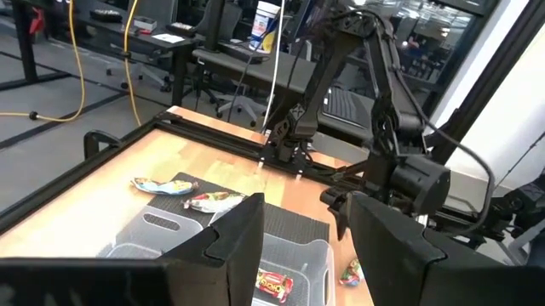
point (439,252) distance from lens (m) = 0.06
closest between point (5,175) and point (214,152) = point (214,152)
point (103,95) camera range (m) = 2.55
